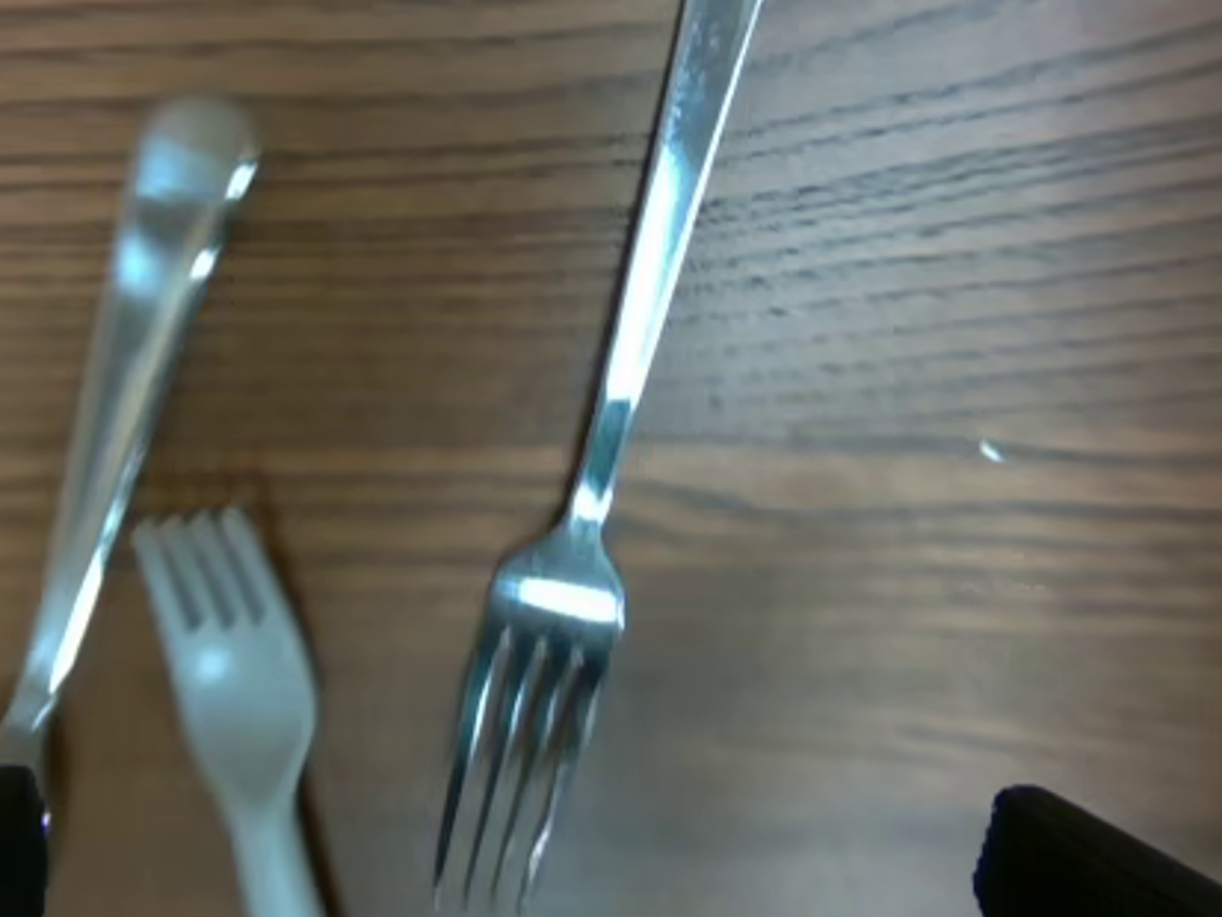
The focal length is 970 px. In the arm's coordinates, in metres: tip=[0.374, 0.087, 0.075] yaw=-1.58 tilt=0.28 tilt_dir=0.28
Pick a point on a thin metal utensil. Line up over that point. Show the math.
Thin metal utensil: pixel (557, 596)
Going straight down, the gripper lands at: (549, 582)
Gap right in the image ≈ 0.001 m
Gap up in the image ≈ -0.003 m
Image right, in the arm's axes = (cos(yaw), sin(yaw)) = (cos(-1.58), sin(-1.58)) = (-0.009, -1.000)
Image up, in the arm's axes = (-sin(yaw), cos(yaw)) = (1.000, -0.009)
Move = gap right · image right + gap up · image up = 0.001 · (-0.009, -1.000) + (-0.003) · (1.000, -0.009) = (-0.003, -0.001) m
Target = tip + move = (0.374, 0.087) + (-0.003, -0.001) = (0.371, 0.086) m
Distance to move = √((-0.003)² + (-0.001)²) = 0.003 m
Lined up to begin with (within 0.02 m)? 0.003 < 0.02, so yes
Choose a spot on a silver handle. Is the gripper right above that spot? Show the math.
Silver handle: pixel (687, 122)
Going straight down, the gripper lands at: (549, 582)
Gap right in the image ≈ 0.021 m
Gap up in the image ≈ 0.079 m
Image right, in the arm's axes = (cos(yaw), sin(yaw)) = (cos(-1.58), sin(-1.58)) = (-0.009, -1.000)
Image up, in the arm's axes = (-sin(yaw), cos(yaw)) = (1.000, -0.009)
Move = gap right · image right + gap up · image up = 0.021 · (-0.009, -1.000) + 0.079 · (1.000, -0.009) = (0.079, -0.022) m
Target = tip + move = (0.374, 0.087) + (0.079, -0.022) = (0.453, 0.065) m
Distance to move = √(0.079² + (-0.022)²) = 0.082 m
Lined up (within 0.02 m)? 0.082 ≥ 0.02, so no
